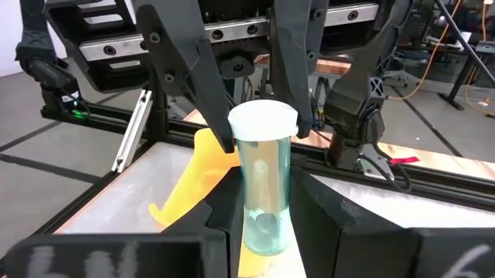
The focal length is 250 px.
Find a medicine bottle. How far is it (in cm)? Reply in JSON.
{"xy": [265, 185], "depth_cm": 9.2}
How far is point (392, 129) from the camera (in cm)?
254.4
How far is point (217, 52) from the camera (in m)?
0.155
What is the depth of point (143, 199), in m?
0.364
